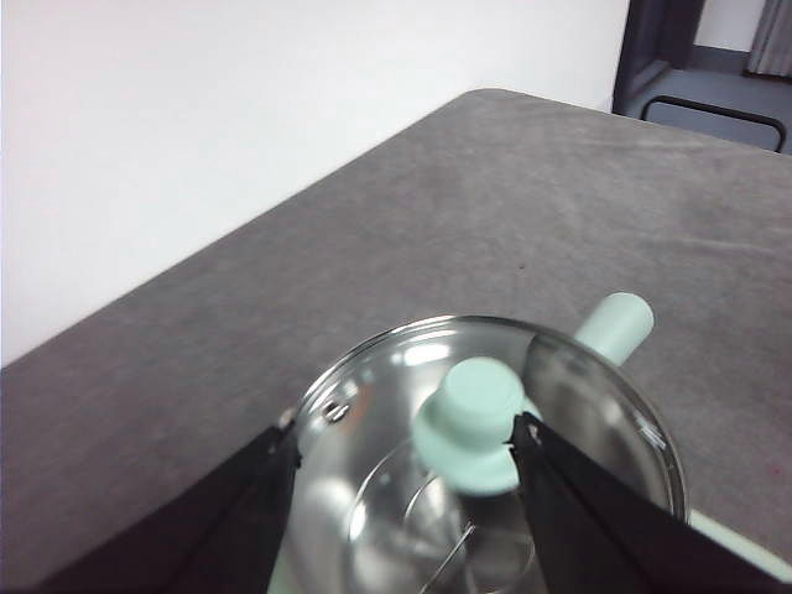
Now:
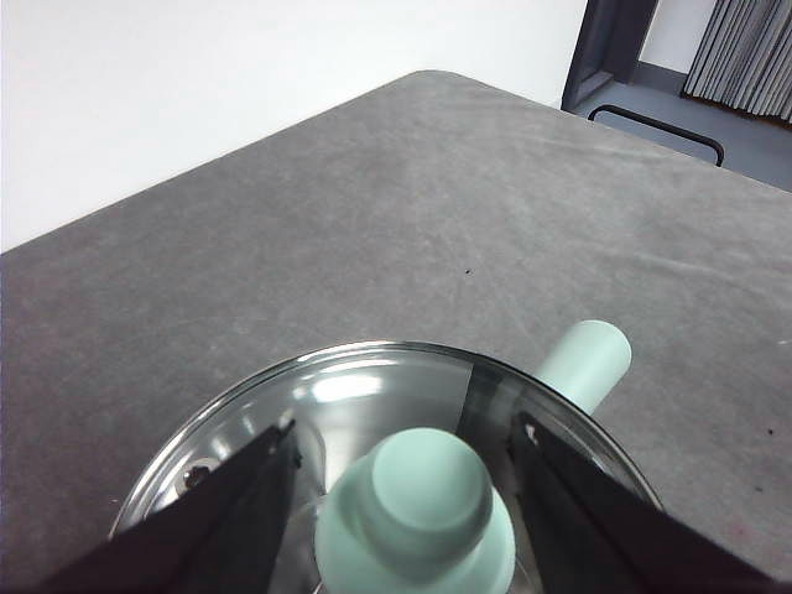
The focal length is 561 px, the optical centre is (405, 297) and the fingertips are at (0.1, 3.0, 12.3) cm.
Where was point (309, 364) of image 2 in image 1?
[402, 334]
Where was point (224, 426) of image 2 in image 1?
[352, 372]
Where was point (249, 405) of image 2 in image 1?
[367, 360]
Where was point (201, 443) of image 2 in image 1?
[338, 382]
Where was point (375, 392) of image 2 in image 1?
[449, 356]
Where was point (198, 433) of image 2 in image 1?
[335, 375]
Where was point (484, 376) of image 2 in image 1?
[528, 338]
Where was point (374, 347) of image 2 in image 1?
[444, 323]
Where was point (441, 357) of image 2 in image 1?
[495, 326]
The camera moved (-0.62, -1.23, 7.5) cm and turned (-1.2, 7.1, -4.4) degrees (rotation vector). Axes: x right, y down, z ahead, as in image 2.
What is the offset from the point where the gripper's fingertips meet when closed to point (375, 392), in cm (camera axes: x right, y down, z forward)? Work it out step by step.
Match in image 1: (449, 356)
Lens distortion: small
With the camera's turn undone = (449, 356) rotated by (1.2, -7.1, 4.4) degrees = (375, 345)
Disparity in y = 345 - 392 = -47 px
Pixels from centre = 345 - 297 = 48 px
Depth = (focal length * move down - pixels from centre * move ahead) / disparity = (561 * (-1.23) - 48 * 7.5) / (-47) = (-690.03 - 360) / (-47) = -1050.03 / (-47) = 22.3 cm
Right of the camera = (x - centre x) * depth / focal length = (375 - 405) * 22.3 / 561 = -1.2 cm
Down from the camera = (y - centre y) * depth / focal length = (392 - 297) * 22.3 / 561 = 3.8 cm
From the fingertips = (right, down, depth) - fingertips = (-1.2, 3.8, 22.3) - (0.1, 3.0, 12.3) = (-1.3, 0.8, 10.0) cm
Would the fingertips close on that exact spot? no
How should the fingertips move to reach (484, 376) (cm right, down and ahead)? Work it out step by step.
Match in image 1: (528, 338)
Lens distortion: small
With the camera's turn undone = (528, 338) rotated by (1.2, -7.1, 4.4) degrees = (454, 332)
Disparity in y = 332 - 376 = -44 px
Pixels from centre = 332 - 297 = 35 px
Depth = (focal length * move down - pixels from centre * move ahead) / disparity = (561 * (-1.23) - 35 * 7.5) / (-44) = (-690.03 - 262.5) / (-44) = -952.53 / (-44) = 21.6 cm
Right of the camera = (x - centre x) * depth / focal length = (484 - 405) * 21.6 / 561 = 3.0 cm
Down from the camera = (y - centre y) * depth / focal length = (376 - 297) * 21.6 / 561 = 3.0 cm
From the fingertips = (right, down, depth) - fingertips = (3.0, 3.0, 21.6) - (0.1, 3.0, 12.3) = (2.9, 0.0, 9.3) cm
Would the fingertips close on that exact spot? no
